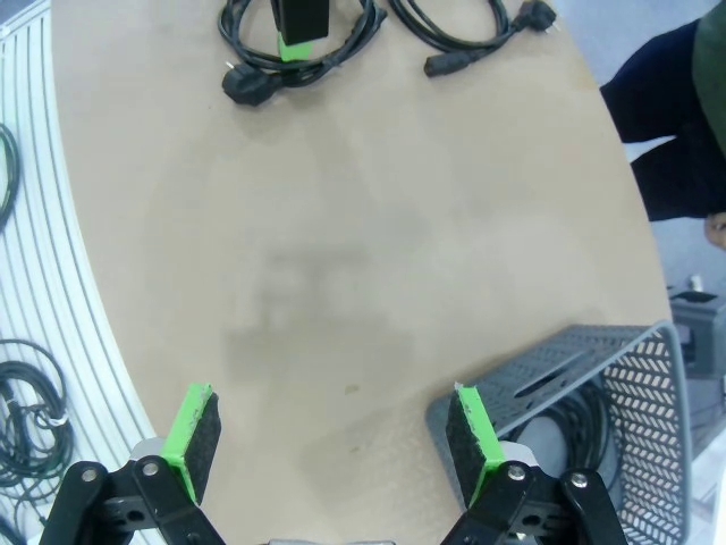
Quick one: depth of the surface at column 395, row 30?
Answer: About 37.3 cm.
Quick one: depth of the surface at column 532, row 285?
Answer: About 39.3 cm.
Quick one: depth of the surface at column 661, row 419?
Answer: About 31.8 cm.
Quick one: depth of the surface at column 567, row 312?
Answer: About 40.0 cm.
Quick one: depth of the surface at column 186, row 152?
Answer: About 34.2 cm.
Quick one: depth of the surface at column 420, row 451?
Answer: About 37.3 cm.
